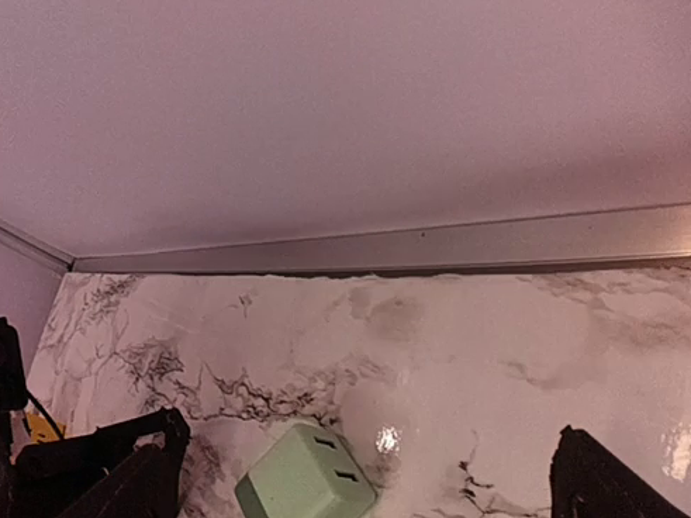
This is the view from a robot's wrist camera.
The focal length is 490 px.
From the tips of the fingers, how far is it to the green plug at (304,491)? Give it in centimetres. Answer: It's 7.9 cm.
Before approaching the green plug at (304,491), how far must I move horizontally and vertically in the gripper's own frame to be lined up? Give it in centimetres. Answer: Go 1.8 cm to the left and 6.7 cm down.
